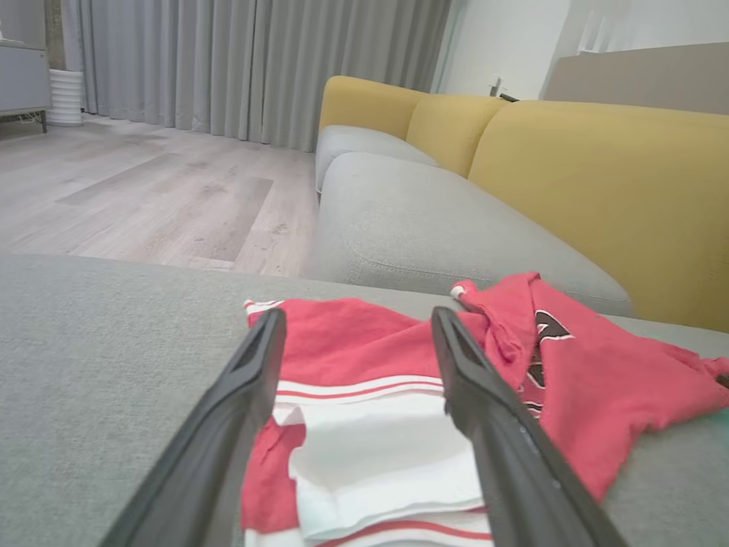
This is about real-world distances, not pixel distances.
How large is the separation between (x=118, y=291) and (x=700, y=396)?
0.466 m

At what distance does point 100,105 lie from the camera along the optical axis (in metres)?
3.086

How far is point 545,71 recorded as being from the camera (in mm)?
1696

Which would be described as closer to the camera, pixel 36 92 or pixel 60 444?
pixel 60 444

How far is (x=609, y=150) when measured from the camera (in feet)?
2.897

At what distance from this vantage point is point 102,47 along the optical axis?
115.43 inches

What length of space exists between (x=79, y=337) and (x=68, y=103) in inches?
121.37

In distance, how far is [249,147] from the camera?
3083mm

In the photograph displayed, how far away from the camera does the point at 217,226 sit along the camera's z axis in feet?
4.755

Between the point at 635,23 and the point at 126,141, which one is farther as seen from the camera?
the point at 126,141

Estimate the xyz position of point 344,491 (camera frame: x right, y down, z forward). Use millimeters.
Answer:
(-9, 98, 162)

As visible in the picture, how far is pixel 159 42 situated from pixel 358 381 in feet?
12.297

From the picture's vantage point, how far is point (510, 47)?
204.6cm

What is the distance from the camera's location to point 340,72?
127.98 inches

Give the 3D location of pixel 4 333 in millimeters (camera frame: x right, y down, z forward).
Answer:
(-240, 39, 233)

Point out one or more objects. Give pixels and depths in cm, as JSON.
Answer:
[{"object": "yellow backrest", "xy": [630, 182], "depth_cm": 80.8}, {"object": "garment", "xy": [599, 373], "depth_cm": 27.5}]

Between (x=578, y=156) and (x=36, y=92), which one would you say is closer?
(x=578, y=156)

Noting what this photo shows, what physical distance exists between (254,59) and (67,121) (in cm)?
148.2
